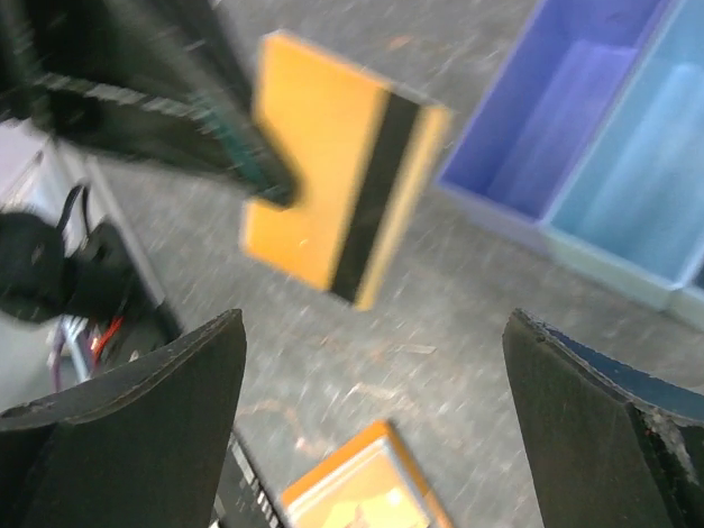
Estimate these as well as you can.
Any idea how far point x=122, y=399 is from point x=146, y=490 (inches)? 0.7
What's the depth to point x=146, y=490 (inches)? 3.4
Work out which of point x=555, y=424 and point x=512, y=110 is closer to the camera. point x=555, y=424
I want to know how far point x=318, y=88 is from the camera. (in inches) 5.4
Order point x=640, y=454 and point x=449, y=352 by distance to the camera: which is closest? point x=640, y=454
Give me the depth of point x=122, y=399. (in inches) 3.3
